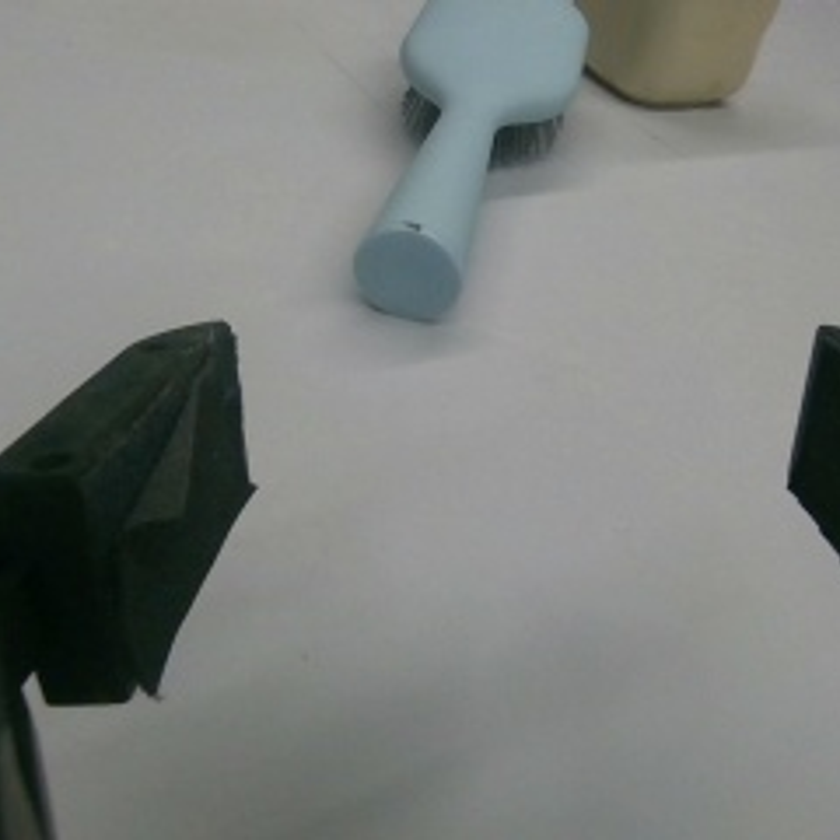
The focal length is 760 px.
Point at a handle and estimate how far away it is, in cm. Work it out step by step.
Position in the image: (418, 243)
Endpoints: (389, 202), (474, 223)
Size in the image = √((474 - 389)² + (223 - 202)²) = 88 px
Actual size ≈ 2.5 cm
Depth = focal length · actual size / size in the image = 760 · 2.5 / 88 = 21.6 cm
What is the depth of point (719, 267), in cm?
27.7
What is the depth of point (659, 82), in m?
0.37
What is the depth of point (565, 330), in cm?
23.2
